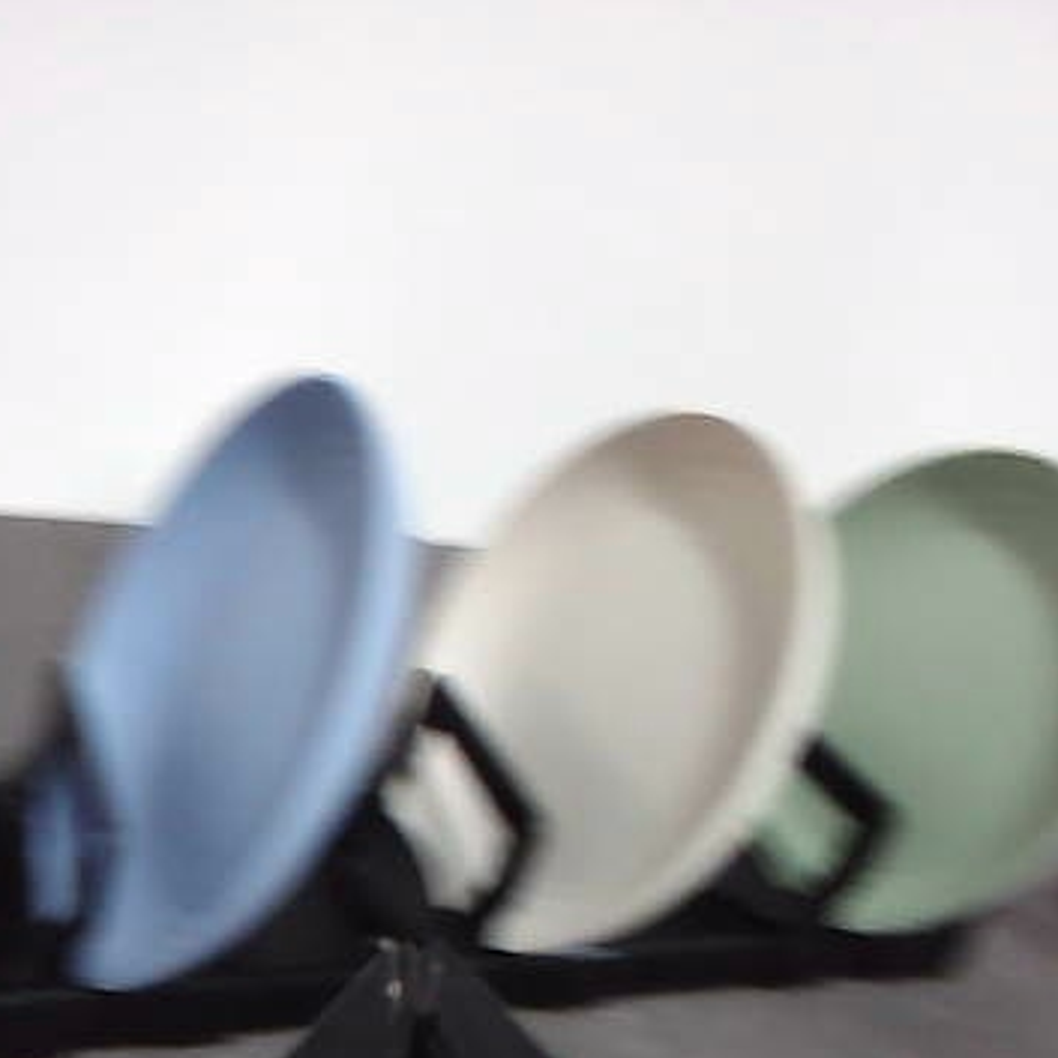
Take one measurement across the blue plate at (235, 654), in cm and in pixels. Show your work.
True size ≈ 18.1 cm
Opposite edges: (73, 978), (370, 430)
Apparent size = sqrt((370 - 73)^2 + (978 - 430)^2) = 623 px
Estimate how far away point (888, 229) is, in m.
0.804
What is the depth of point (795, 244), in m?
0.789
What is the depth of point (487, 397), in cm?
77.5
